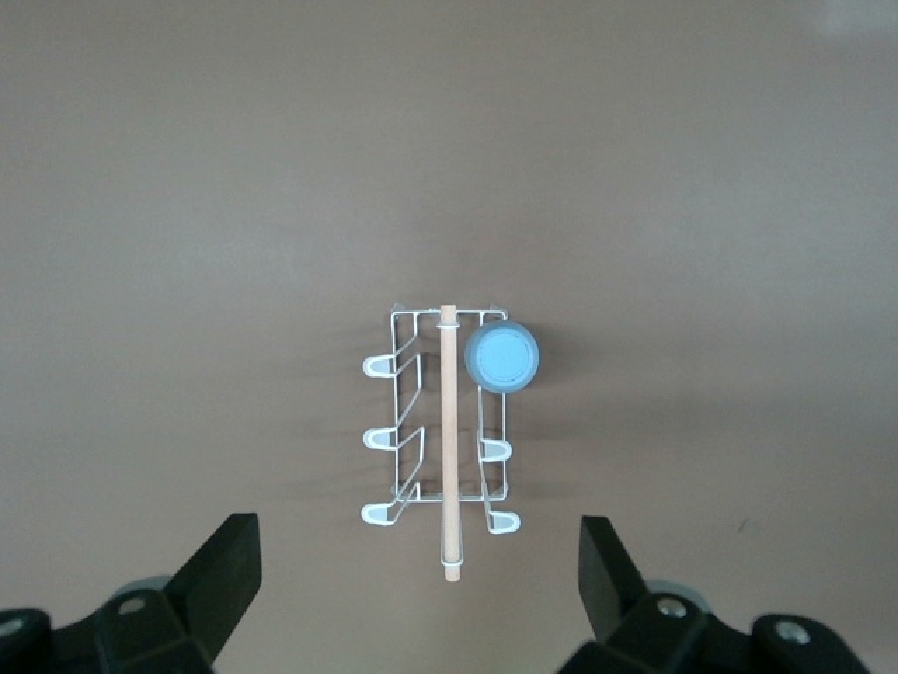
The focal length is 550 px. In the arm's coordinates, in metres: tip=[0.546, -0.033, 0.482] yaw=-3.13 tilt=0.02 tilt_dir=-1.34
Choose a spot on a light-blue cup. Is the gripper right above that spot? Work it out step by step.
Light-blue cup: at (500, 351)
Spot straight below the gripper: (443, 391)
Gap right in the image ≈ 0.050 m
Gap up in the image ≈ 0.031 m
Image right, in the arm's axes = (cos(yaw), sin(yaw)) = (cos(-3.13), sin(-3.13)) = (-1.000, -0.012)
Image up, in the arm's axes = (-sin(yaw), cos(yaw)) = (0.012, -1.000)
Move = gap right * image right + gap up * image up = 0.050 * (-1.000, -0.012) + 0.031 * (0.012, -1.000) = (-0.050, -0.032) m
Target = tip + move = (0.546, -0.033) + (-0.050, -0.032) = (0.496, -0.065) m
Distance to move = sqrt((-0.050)^2 + (-0.032)^2) = 0.059 m
Lined up (within 0.02 m)? 0.059 >= 0.02, so no
